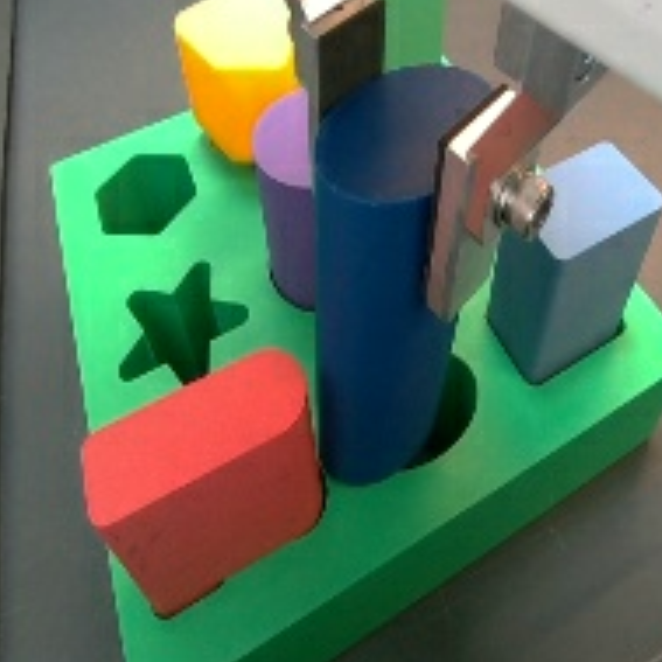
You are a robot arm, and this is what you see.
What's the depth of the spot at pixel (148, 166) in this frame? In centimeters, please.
Close to 31.0 cm.

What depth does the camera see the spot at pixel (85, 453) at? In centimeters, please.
Its depth is about 15.5 cm.

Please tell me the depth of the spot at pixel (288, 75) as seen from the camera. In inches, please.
9.8 in or so.

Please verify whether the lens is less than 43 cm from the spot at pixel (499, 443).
Yep

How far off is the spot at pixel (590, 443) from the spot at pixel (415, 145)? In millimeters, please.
Looks like 135 mm.

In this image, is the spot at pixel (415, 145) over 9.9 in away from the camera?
Nope

